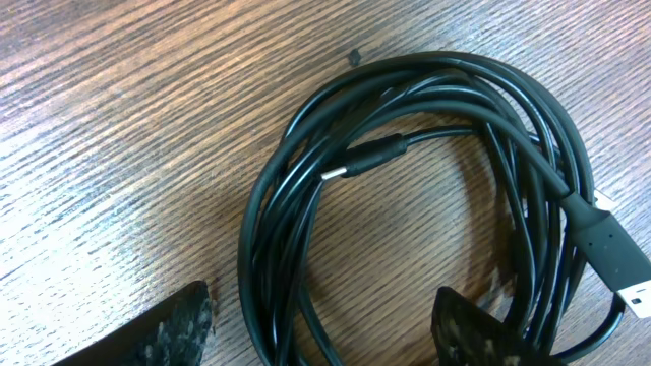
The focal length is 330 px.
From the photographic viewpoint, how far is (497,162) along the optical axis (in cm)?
11.6

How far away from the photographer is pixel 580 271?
0.116 meters

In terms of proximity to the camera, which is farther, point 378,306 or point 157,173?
point 378,306

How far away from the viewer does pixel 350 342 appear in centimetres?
11.6

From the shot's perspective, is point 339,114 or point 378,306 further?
point 378,306

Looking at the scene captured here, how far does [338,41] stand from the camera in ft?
0.349

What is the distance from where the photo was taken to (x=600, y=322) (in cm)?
14.8

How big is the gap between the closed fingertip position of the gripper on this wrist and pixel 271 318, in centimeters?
1.6

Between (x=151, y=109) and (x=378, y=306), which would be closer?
(x=151, y=109)

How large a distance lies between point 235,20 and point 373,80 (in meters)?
0.045

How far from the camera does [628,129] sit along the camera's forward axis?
142mm

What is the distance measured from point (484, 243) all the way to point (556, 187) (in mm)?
33

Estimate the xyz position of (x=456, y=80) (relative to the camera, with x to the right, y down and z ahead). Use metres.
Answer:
(0.039, -0.031, 0.097)

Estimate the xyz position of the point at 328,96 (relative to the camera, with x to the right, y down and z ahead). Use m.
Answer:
(0.001, -0.027, 0.100)

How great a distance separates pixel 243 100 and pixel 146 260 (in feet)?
0.184

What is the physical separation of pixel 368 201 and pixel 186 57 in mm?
72

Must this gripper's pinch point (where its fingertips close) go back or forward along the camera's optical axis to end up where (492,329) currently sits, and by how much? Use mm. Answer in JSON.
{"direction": "back", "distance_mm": 28}

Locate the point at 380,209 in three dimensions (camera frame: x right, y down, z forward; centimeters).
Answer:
(1.9, 0.9, 11.5)

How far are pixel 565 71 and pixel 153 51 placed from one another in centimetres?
15.0

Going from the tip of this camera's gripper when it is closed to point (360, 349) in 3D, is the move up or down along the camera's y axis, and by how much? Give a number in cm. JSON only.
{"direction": "down", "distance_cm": 2.6}

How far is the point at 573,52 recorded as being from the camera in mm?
131

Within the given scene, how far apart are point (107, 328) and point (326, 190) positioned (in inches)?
3.04

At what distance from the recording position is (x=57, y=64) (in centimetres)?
8.7

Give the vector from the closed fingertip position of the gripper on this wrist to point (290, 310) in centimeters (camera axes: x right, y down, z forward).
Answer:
(-0.9, 0.3, 0.1)

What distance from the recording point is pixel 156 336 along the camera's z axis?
68mm
